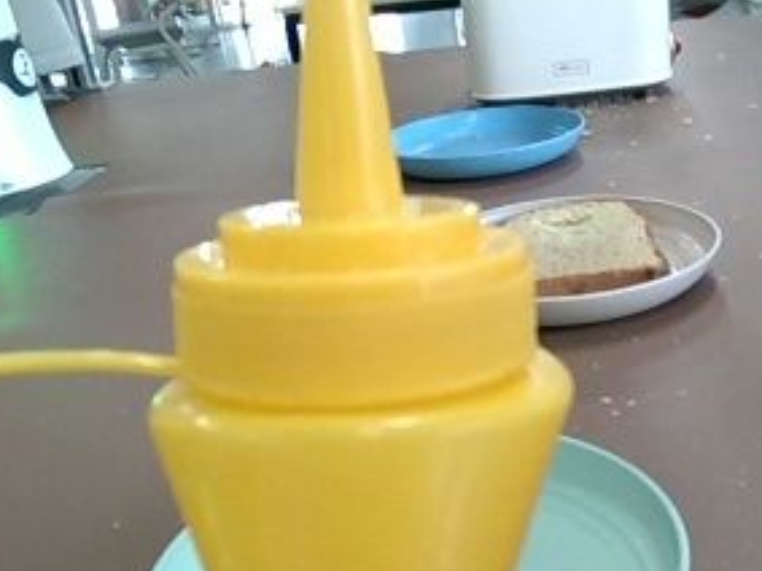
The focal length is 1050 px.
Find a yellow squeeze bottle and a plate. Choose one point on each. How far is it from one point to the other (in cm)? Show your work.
Yellow squeeze bottle: pixel (359, 416), depth ≈ 9.6 cm
Plate: pixel (604, 564), depth ≈ 39.4 cm
Difference in the image plane ≈ 8.0 cm
Depth difference = 39.4 − 9.6 = 29.8 cm
Total distance = √(difference in the image plane² + depth difference²) = √(8.0² + 29.8²) = 30.9 cm
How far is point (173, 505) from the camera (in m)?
0.487
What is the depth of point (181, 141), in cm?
123.1
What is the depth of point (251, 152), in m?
1.133
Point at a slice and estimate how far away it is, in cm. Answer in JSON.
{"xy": [593, 246], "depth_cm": 67.1}
